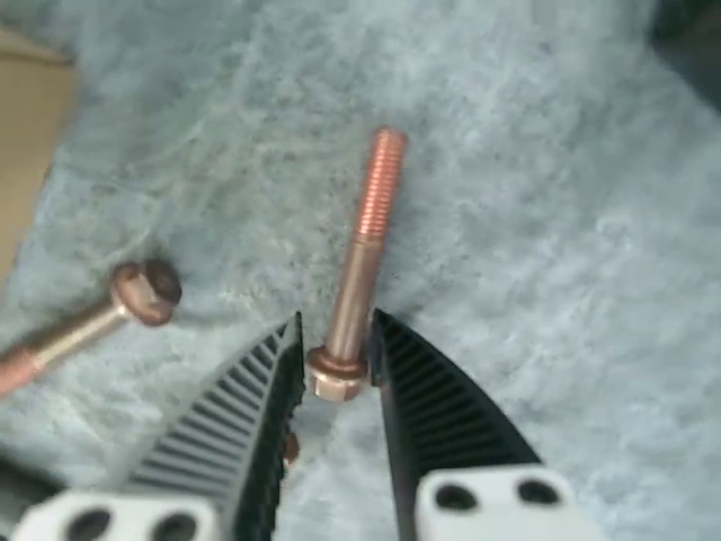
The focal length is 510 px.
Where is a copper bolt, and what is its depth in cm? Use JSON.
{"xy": [365, 236], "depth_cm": 13.0}
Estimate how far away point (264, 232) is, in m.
0.141
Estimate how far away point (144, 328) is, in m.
0.153
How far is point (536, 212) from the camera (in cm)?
13.2
